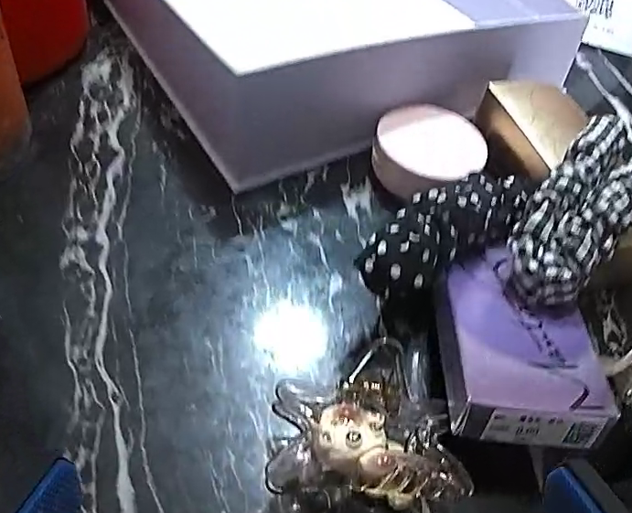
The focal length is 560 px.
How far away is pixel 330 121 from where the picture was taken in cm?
23.8

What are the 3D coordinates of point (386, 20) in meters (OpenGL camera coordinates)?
(0.047, 0.156, -0.347)

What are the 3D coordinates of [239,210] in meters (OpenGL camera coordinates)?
(-0.032, 0.019, -0.233)

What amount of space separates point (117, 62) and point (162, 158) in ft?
0.31

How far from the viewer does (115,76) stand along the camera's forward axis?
0.29m

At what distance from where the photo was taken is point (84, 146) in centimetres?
25.1

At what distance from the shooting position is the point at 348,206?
24.0cm

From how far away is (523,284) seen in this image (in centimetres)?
17.8

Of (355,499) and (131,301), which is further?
(131,301)

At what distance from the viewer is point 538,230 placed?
6.97 inches

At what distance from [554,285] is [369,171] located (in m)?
0.11

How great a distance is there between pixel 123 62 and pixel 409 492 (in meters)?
0.27

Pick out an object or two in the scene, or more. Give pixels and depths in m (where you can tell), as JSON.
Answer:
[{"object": "table", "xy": [144, 336], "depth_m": 0.191}, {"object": "flat packet", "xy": [519, 346], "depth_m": 0.164}, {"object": "round compact", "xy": [430, 145], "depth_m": 0.237}, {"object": "open box", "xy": [353, 44]}, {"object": "small carton", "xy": [536, 116], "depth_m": 0.235}, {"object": "keychain charm", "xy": [366, 439], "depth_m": 0.133}]

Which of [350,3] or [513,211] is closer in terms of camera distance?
[513,211]

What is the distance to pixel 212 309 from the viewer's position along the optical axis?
20.1 centimetres

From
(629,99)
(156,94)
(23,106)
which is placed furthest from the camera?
(629,99)

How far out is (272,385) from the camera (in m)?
0.18

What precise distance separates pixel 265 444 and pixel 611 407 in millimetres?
109
